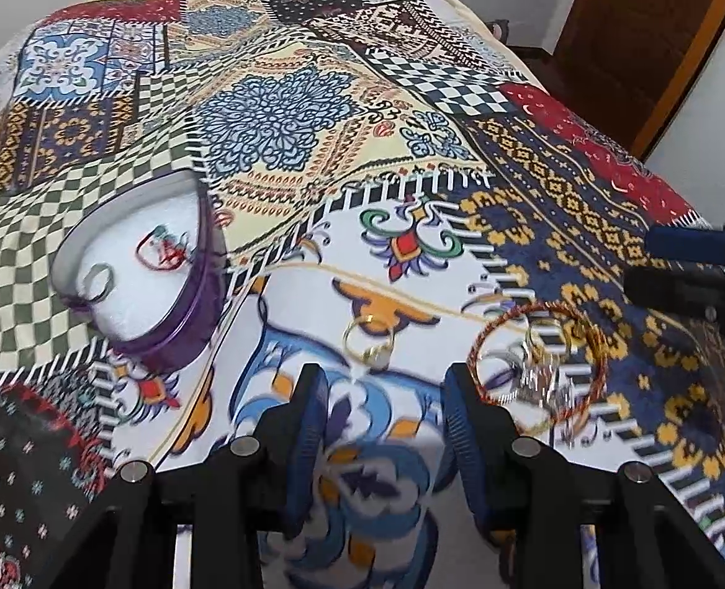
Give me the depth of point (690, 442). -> 96 millimeters
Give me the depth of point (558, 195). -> 221 millimeters
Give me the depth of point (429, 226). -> 175 millimeters
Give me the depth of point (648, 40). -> 1026 millimeters
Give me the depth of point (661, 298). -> 115 millimeters
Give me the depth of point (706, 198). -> 759 millimeters
